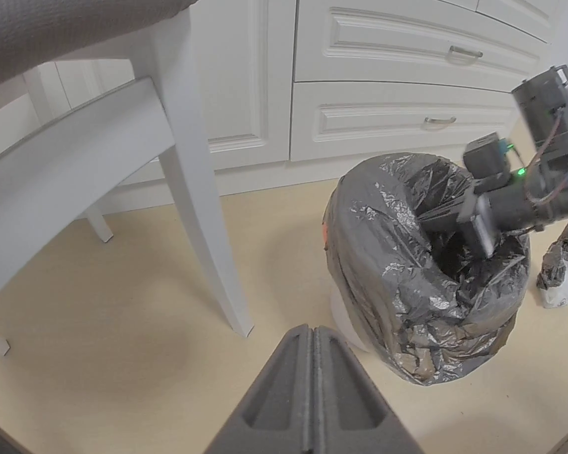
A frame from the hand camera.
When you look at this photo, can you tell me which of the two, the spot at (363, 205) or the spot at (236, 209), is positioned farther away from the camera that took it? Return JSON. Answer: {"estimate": "spot at (236, 209)"}
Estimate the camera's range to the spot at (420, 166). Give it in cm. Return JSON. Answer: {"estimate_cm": 30.3}
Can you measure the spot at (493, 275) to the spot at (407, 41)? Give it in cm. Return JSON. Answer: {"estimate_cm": 45.4}
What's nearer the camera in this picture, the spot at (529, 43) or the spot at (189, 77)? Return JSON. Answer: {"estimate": "spot at (189, 77)"}
